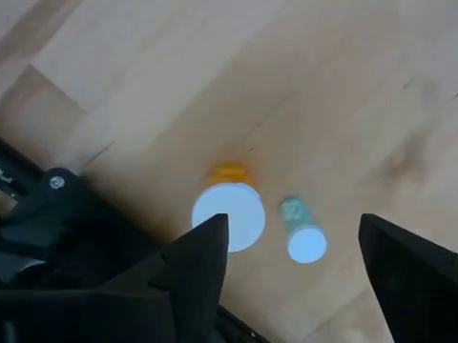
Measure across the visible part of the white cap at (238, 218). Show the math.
Real size ≈ 4.6 cm
Edges: (201, 193), (260, 233)
Apparent size = sqrt((260 - 201)^2 + (233 - 193)^2) = 71 px
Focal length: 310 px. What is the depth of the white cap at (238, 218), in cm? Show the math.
Depth = focal length * real size / apparent size = 310 * 4.6 / 71 = 20.1 cm
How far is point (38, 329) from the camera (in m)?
0.036
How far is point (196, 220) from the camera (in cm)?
19.6
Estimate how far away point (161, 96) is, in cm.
22.9
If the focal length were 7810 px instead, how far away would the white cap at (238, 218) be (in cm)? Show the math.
Depth = focal length * real size / apparent size = 7810 * 4.6 / 71 = 506.0 cm
